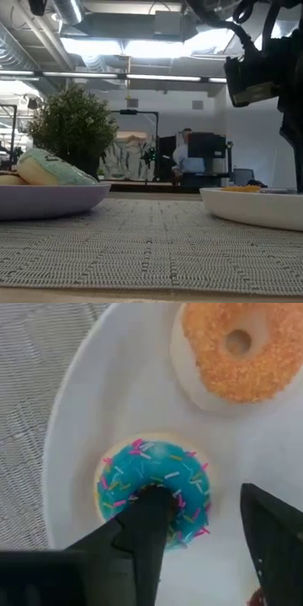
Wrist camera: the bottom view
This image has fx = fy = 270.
So is the round white plate located at <81, 412> left of the fingers, or right of them?

Left.

Based on the wrist camera, what up or down move of the end effector aligns it with the round white plate located at <81, 412>? Roughly is fine.

Up by 4 centimeters.

